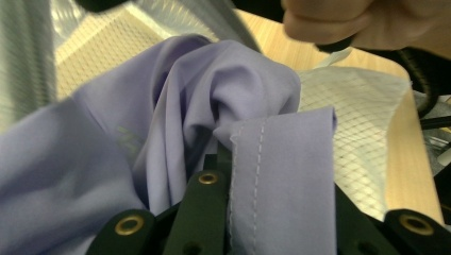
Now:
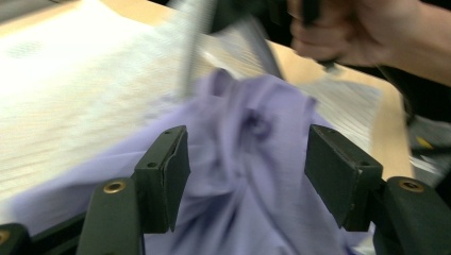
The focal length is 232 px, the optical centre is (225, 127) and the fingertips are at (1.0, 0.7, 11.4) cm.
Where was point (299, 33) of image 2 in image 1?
[291, 3]
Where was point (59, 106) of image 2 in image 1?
out of view
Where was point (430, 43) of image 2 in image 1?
out of view
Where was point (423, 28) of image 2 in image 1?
out of view
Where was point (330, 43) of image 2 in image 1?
[341, 17]
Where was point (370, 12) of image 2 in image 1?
out of view
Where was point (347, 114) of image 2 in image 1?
[356, 113]
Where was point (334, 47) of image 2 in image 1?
[346, 22]
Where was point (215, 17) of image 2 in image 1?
out of view
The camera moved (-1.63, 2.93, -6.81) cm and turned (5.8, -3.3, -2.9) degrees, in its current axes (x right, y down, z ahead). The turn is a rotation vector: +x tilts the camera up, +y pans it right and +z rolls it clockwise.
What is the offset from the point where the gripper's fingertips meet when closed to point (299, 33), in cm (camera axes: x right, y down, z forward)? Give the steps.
Same point in image 1: (291, 3)
Lens distortion: small
Corrected for the turn = (291, 3) rotated by (-5.8, 3.3, 2.9) degrees = (308, 33)
Shift in x = 308 - 299 = 9 px, too small to triangulate
Depth ≈ 18.9 cm
Right of the camera ≈ 6.1 cm
Down from the camera ≈ -7.8 cm
From the fingertips = (right, down, depth) - fingertips = (6.1, -7.8, 18.9) - (1.0, 0.7, 11.4) = (5.1, -8.5, 7.5) cm
Between the fingers? no
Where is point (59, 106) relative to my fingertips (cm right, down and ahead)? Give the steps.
Same point in image 1: out of view, so can't triangulate
Depth ≈ 25.4 cm
Right of the camera ≈ -18.5 cm
Down from the camera ≈ -2.3 cm
From the fingertips = (right, down, depth) - fingertips = (-18.5, -2.3, 25.4) - (1.0, 0.7, 11.4) = (-19.5, -3.0, 14.0) cm
Between the fingers? no
